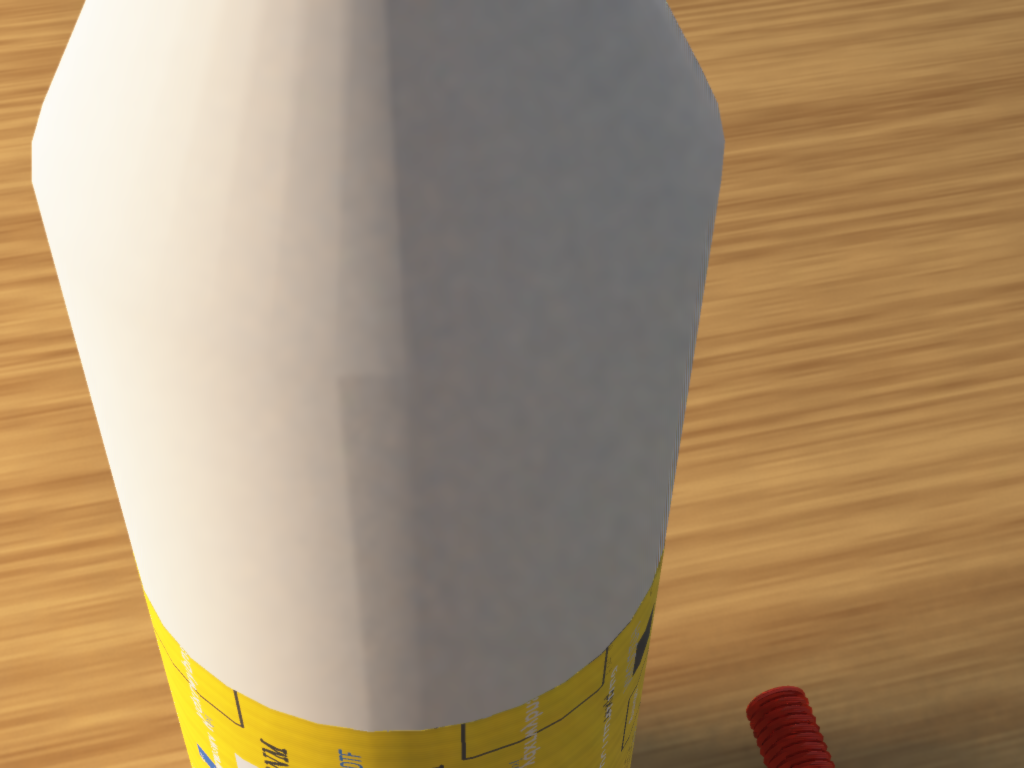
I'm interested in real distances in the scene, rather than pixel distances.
### Kindly provide the distance between point (131, 438) and point (44, 569).
~25.2 centimeters

### Is point (281, 221) or is point (986, 176) the farther one from the camera?
point (986, 176)

### Find the depth of point (131, 438).
~19.9 centimeters

